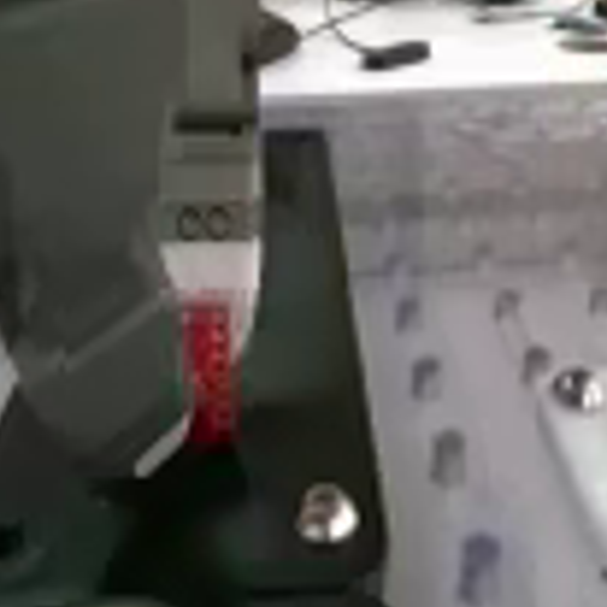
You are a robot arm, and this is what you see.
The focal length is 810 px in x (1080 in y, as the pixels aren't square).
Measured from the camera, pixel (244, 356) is 7 inches away.
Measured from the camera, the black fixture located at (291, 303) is 7 inches away.
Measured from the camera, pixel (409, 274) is 9 inches away.
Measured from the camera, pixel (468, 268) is 9 inches away.
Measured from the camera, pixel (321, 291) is 7 inches away.
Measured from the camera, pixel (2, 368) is 7 inches away.
